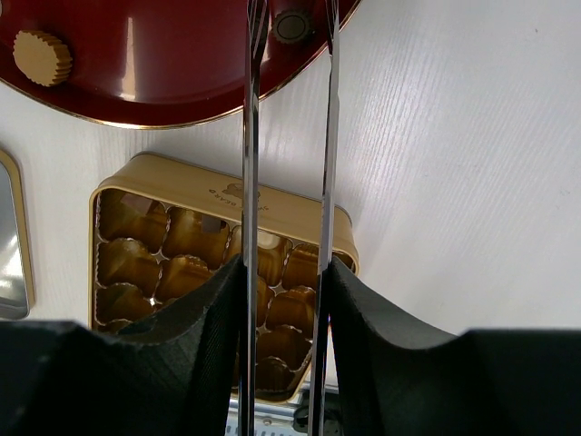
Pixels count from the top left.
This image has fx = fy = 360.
Input: Of pixel 128,108 and pixel 437,418, which lies nearer to the camera?
Output: Pixel 437,418.
Input: Looking at this photo, is pixel 187,33 farther from the camera than pixel 113,137? (Y/N)
Output: N.
Input: the camera and pixel 431,140 more than 7in apart? (Y/N)
Output: Y.
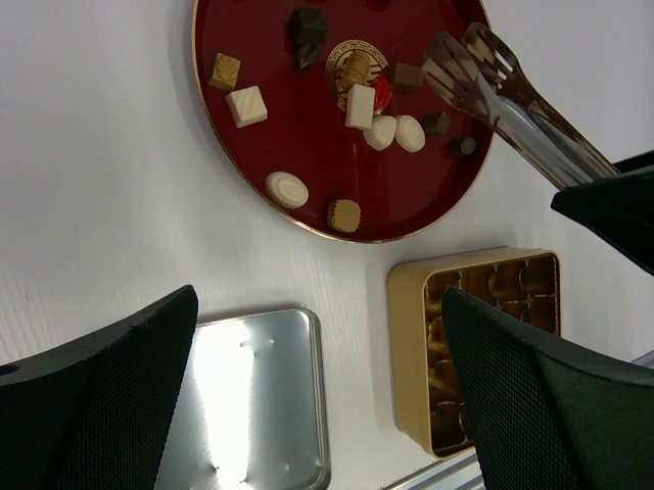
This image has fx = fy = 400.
Input: Of pixel 522,397 and pixel 327,72, which lies nearer to the camera?
Output: Pixel 522,397.
Input: Looking at this photo, is pixel 282,64 farther from the camera than pixel 625,399? (Y/N)
Output: Y.
Input: the camera and pixel 407,370 more than 20in apart? (Y/N)
Output: N.
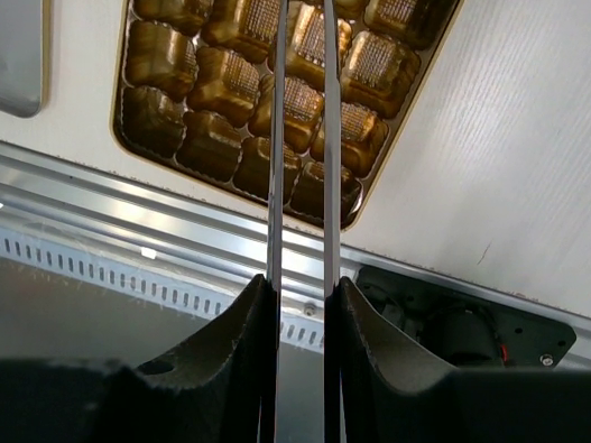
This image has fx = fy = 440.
Input: Of pixel 51,126 and pixel 291,345, which lies nearer to the camera?
Output: Pixel 51,126.
Input: Looking at this photo, is pixel 105,202 farther from the camera than pixel 65,307? (Y/N)
Output: N.
Input: the camera and pixel 411,258 more than 8in apart? (Y/N)
Output: Y.
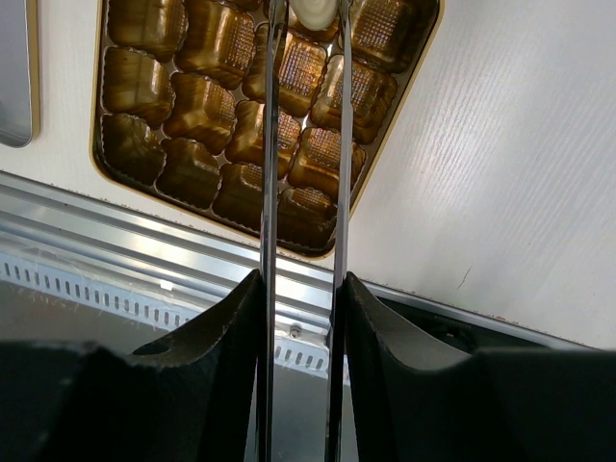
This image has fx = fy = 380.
Input: Of pixel 523,49 and pixel 225,382, which lies nearer to the camera?
Output: Pixel 225,382.
Input: Looking at this photo, is pixel 507,354 farther from the camera than pixel 561,35? (Y/N)
Output: N.
Input: the camera and pixel 58,151 more than 20in apart? (Y/N)
Output: N.
